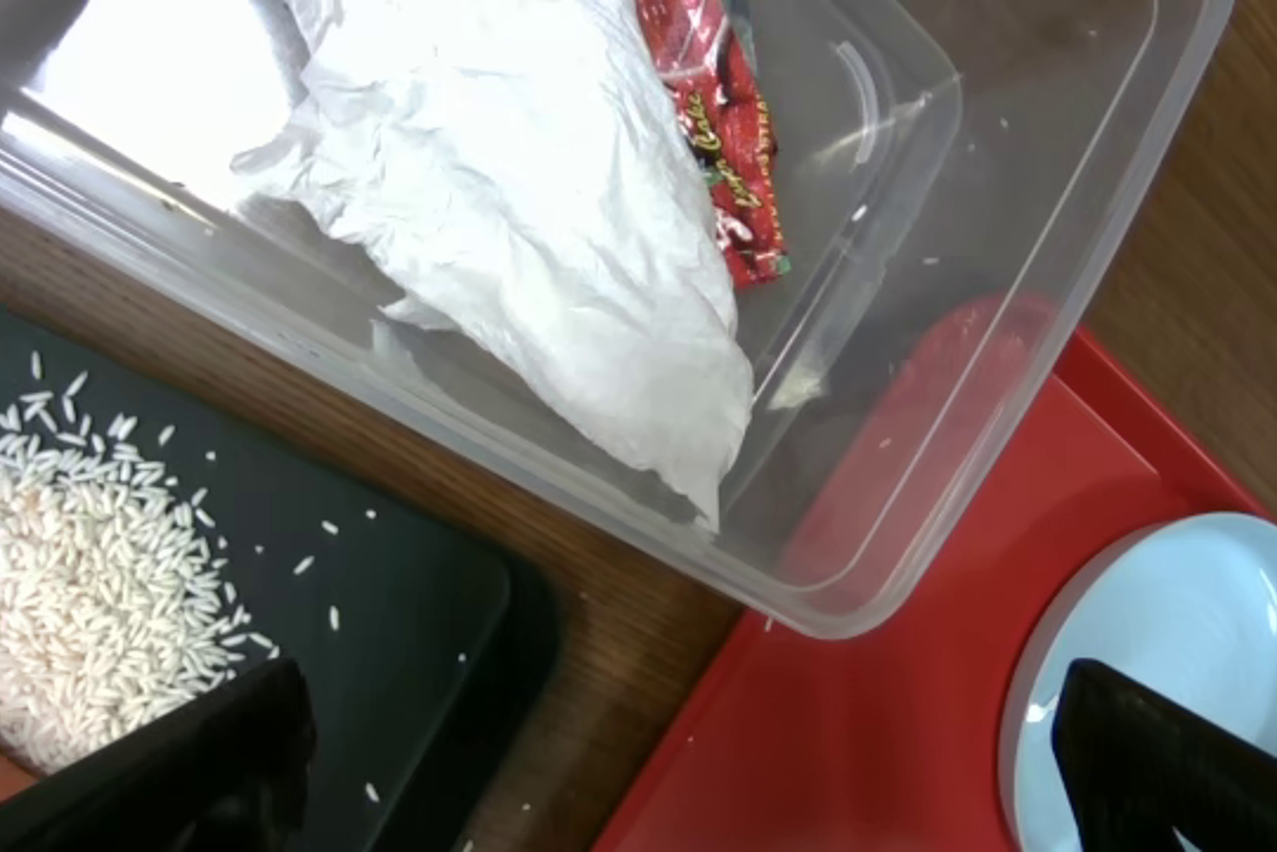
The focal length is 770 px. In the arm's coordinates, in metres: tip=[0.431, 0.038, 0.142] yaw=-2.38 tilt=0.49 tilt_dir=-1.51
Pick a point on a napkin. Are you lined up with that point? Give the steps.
Napkin: pixel (545, 237)
Going straight down, the gripper lands at: (527, 494)
Gap right in the picture: about -0.001 m
Gap up in the picture: about 0.071 m
Picture right, in the arm's axes = (cos(yaw), sin(yaw)) = (cos(-2.38), sin(-2.38)) = (-0.724, -0.690)
Picture up, in the arm's axes = (-sin(yaw), cos(yaw)) = (0.690, -0.724)
Move = gap right * picture right + gap up * picture up = -0.001 * (-0.724, -0.690) + 0.071 * (0.690, -0.724) = (0.050, -0.051) m
Goal = tip + move = (0.431, 0.038) + (0.050, -0.051) = (0.481, -0.013) m
Distance to move = sqrt(0.050^2 + (-0.051)^2) = 0.071 m
Lined up (within 0.02 m)? 0.071 >= 0.02, so no
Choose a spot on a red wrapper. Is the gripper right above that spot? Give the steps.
Red wrapper: pixel (724, 131)
Going straight down, the gripper lands at: (527, 494)
Gap right in the picture: about 0.056 m
Gap up in the picture: about 0.111 m
Picture right, in the arm's axes = (cos(yaw), sin(yaw)) = (cos(-2.38), sin(-2.38)) = (-0.724, -0.690)
Picture up, in the arm's axes = (-sin(yaw), cos(yaw)) = (0.690, -0.724)
Move = gap right * picture right + gap up * picture up = 0.056 * (-0.724, -0.690) + 0.111 * (0.690, -0.724) = (0.036, -0.119) m
Goal = tip + move = (0.431, 0.038) + (0.036, -0.119) = (0.467, -0.081) m
Distance to move = sqrt(0.036^2 + (-0.119)^2) = 0.124 m
Lined up (within 0.02 m)? 0.124 >= 0.02, so no
